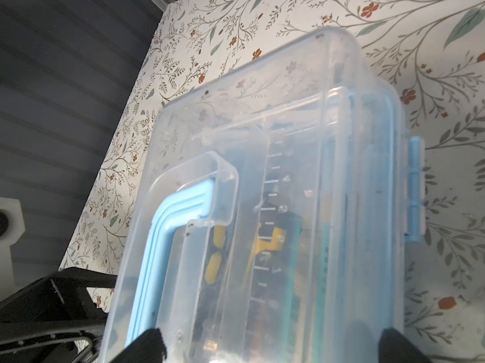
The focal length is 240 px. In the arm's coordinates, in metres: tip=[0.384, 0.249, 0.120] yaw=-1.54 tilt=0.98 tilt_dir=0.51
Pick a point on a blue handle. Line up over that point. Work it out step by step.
Blue handle: pixel (186, 205)
Spot straight below the gripper: (352, 322)
Error right in the image ~ -0.062 m
Error up in the image ~ 0.067 m
Image right, in the arm's axes = (cos(yaw), sin(yaw)) = (cos(-1.54), sin(-1.54)) = (0.031, -1.000)
Image up, in the arm's axes = (-sin(yaw), cos(yaw)) = (1.000, 0.031)
Move = error right * image right + error up * image up = -0.062 * (0.031, -1.000) + 0.067 * (1.000, 0.031) = (0.065, 0.064) m
Target = tip + move = (0.384, 0.249) + (0.065, 0.064) = (0.449, 0.313) m
Distance to move = sqrt(0.065**2 + 0.064**2) = 0.091 m
Lined up before the move (within 0.02 m)? 0.091 >= 0.02, so no
